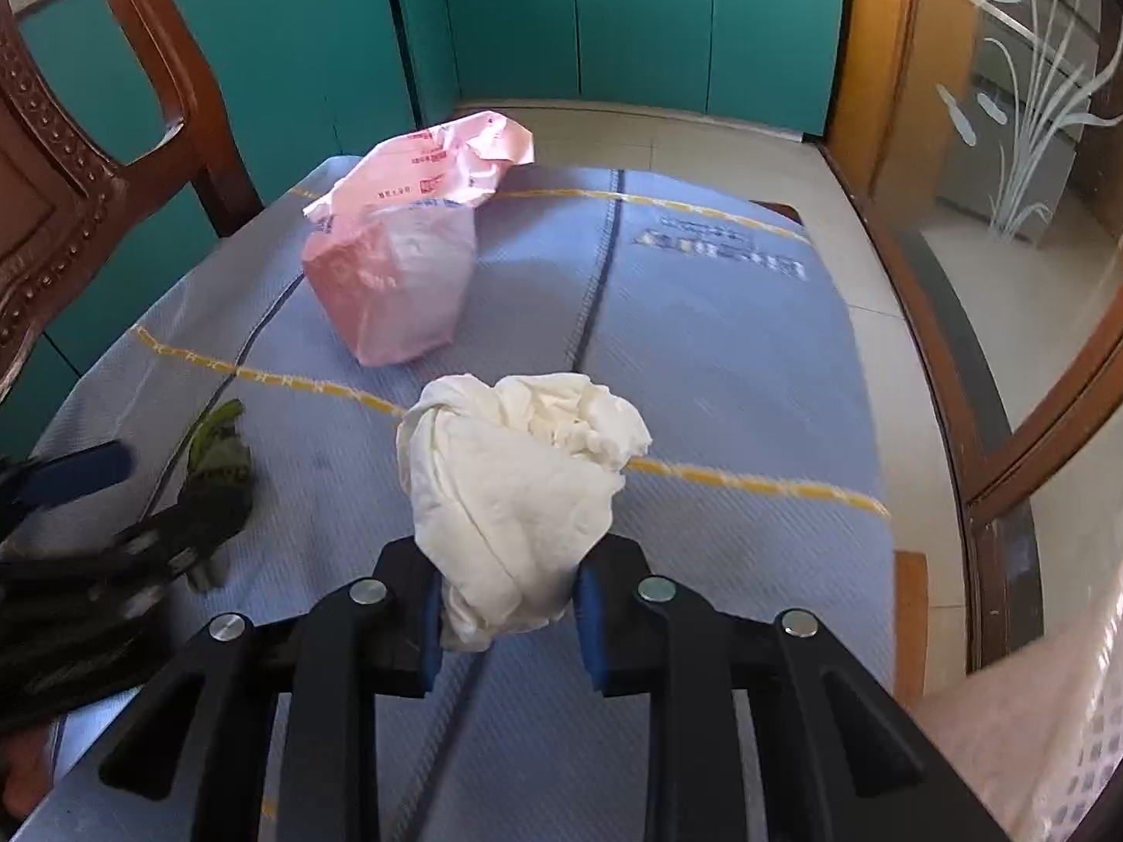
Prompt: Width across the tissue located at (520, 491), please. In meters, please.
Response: About 0.05 meters, judging by the image.

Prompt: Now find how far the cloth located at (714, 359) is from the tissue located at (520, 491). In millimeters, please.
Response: About 121 millimeters.

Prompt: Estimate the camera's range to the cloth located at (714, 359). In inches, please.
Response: It's 7 inches away.

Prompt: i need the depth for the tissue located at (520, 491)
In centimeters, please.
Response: Maybe 9 centimeters.

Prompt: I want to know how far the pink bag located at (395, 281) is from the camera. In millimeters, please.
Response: The camera is 160 millimeters from the pink bag located at (395, 281).

